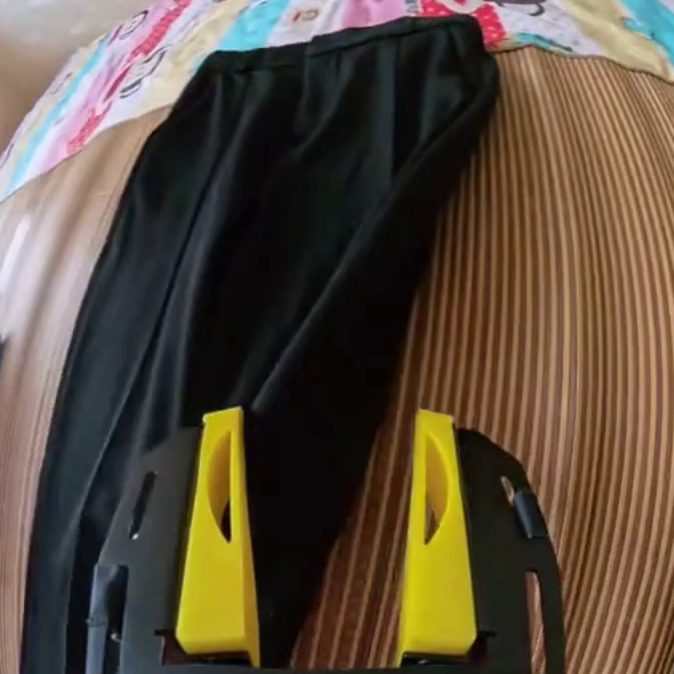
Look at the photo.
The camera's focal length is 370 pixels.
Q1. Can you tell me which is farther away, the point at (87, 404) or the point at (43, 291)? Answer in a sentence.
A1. The point at (43, 291), it's more distant.

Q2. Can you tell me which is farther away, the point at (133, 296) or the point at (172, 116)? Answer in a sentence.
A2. The point at (172, 116), it's more distant.

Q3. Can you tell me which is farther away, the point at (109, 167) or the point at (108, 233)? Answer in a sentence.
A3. The point at (109, 167), it's more distant.

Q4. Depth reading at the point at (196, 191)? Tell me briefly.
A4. About 0.328 metres from the camera.

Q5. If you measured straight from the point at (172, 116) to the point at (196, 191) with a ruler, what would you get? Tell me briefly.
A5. Approximately 0.154 metres.

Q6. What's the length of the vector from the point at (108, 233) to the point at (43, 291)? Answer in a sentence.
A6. My estimate is 0.138 metres.

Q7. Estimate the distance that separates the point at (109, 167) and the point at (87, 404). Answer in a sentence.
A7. It's about 0.346 metres.

